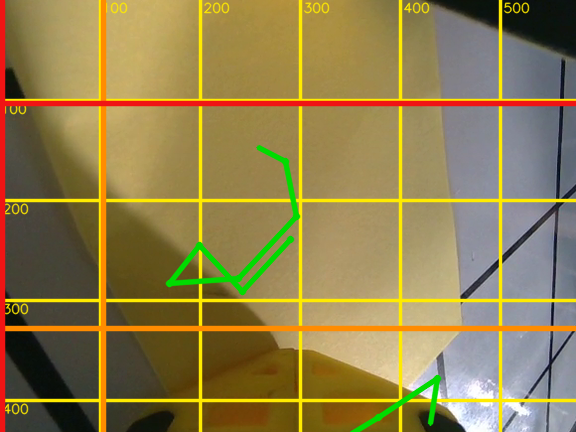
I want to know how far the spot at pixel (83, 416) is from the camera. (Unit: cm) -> 6.6
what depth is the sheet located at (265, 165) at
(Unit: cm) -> 8.0
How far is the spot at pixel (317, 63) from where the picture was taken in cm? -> 8.3
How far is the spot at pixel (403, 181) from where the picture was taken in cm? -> 10.9
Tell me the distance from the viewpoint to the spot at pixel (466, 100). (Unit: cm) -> 12.1
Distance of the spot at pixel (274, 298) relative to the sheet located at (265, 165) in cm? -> 3.0
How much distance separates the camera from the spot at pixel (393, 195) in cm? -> 10.7
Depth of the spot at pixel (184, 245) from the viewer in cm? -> 7.2
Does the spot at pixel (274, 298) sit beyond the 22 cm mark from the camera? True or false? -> False.
